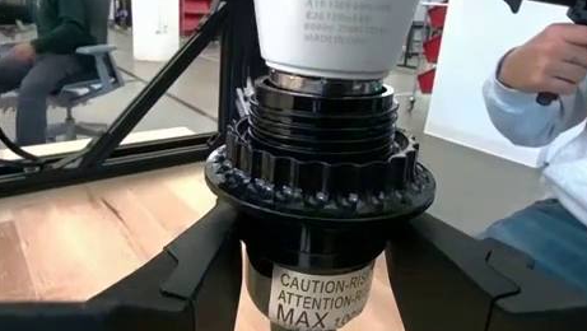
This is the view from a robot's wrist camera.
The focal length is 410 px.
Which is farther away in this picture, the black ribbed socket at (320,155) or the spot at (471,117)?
the spot at (471,117)
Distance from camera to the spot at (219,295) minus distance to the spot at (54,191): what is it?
-428 millimeters
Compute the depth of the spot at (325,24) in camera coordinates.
77 millimeters
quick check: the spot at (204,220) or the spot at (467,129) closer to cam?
the spot at (204,220)
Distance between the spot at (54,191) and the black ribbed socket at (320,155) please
520 millimeters
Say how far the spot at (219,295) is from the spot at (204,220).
19 millimeters
